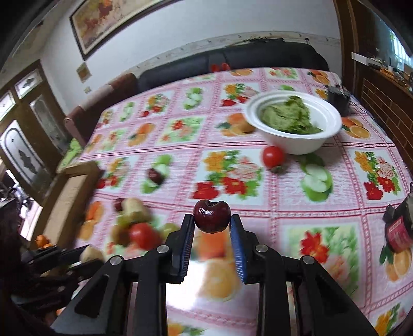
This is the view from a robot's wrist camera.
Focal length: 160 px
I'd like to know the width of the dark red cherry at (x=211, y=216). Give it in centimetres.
2.9 cm.

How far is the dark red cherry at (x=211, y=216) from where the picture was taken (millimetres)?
115 mm.

